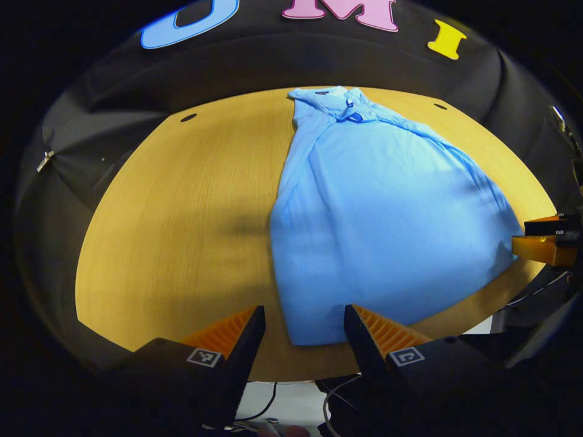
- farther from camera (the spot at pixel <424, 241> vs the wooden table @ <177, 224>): the wooden table @ <177, 224>
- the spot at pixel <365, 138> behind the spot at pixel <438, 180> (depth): 67 mm
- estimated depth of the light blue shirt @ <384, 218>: 182 mm
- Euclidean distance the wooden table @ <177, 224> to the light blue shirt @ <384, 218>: 240 mm
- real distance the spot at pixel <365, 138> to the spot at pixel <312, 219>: 193 mm
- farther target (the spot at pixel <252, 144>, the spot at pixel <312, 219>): the spot at pixel <252, 144>
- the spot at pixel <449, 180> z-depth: 202 mm
